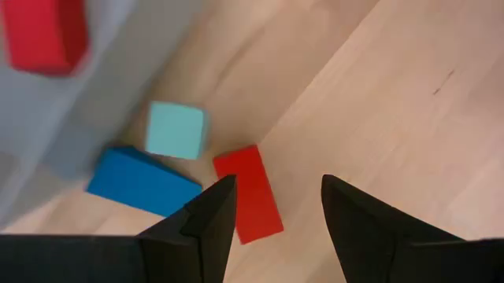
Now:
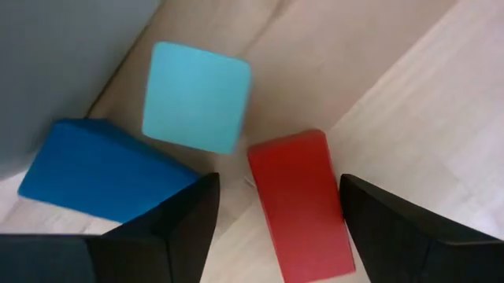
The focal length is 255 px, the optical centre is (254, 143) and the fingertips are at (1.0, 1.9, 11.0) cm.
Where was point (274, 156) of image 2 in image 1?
[226, 160]
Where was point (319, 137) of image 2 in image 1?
[254, 149]
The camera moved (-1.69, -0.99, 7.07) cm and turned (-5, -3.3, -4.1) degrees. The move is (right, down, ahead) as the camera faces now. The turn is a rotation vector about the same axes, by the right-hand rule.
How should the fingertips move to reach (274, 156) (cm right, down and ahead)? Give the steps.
In image 1: (226, 160)
Lens distortion: small
With the camera's turn undone = (226, 160) rotated by (5, 3.3, 4.1) degrees = (240, 136)
Shift in x = 240 − 274 = -34 px
Pixels from centre = 240 − 254 = -14 px
Depth = (focal length × move right − pixels from centre × move ahead) / shift = (255 × (-1.69) − (-14) × 7.07) / (-34) = (-430.95 − (-98.98)) / (-34) = -331.97 / (-34) = 9.8 cm
Right of the camera = (x − centre x) × depth / focal length = (274 − 254) × 9.8 / 255 = 0.8 cm
Down from the camera = (y − centre y) × depth / focal length = (156 − 143) × 9.8 / 255 = 0.5 cm
Offset = (right, down, depth) − fingertips = (0.8, 0.5, 9.8) − (1.0, 1.9, 11.0) = (-0.2, -1.4, -1.2) cm
Between the fingers? maybe
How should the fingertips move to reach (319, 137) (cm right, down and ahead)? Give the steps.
In image 1: (254, 149)
Lens distortion: small
With the camera's turn undone = (254, 149) rotated by (5, 3.3, 4.1) degrees = (269, 127)
Shift in x = 269 − 319 = -50 px
Pixels from centre = 269 − 254 = 15 px
Depth = (focal length × move right − pixels from centre × move ahead) / shift = (255 × (-1.69) − 15 × 7.07) / (-50) = (-430.95 − 106.05) / (-50) = -537 / (-50) = 10.7 cm
Right of the camera = (x − centre x) × depth / focal length = (319 − 254) × 10.7 / 255 = 2.7 cm
Down from the camera = (y − centre y) × depth / focal length = (137 − 143) × 10.7 / 255 = -0.3 cm
Offset = (right, down, depth) − fingertips = (2.7, -0.3, 10.7) − (1.0, 1.9, 11.0) = (1.7, -2.2, -0.3) cm
Between the fingers? no
